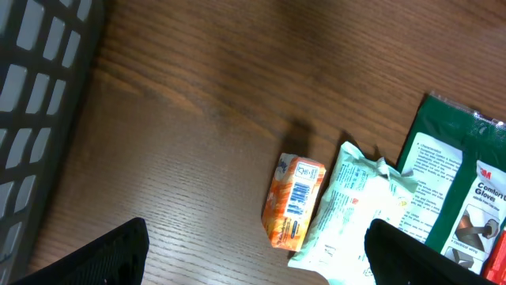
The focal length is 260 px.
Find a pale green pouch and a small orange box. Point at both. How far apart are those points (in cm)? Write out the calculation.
Pale green pouch: at (369, 192), depth ≈ 23.4 cm
Small orange box: at (299, 173), depth ≈ 20.3 cm
Gap across the image ≈ 7.3 cm
Depth gap = 23.4 - 20.3 = 3.1 cm
Total distance = √(gap across the image² + depth gap²) = √(7.3² + 3.1²) = 7.9 cm
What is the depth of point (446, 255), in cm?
25.7
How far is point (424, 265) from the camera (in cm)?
6.3
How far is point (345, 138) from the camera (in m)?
0.261
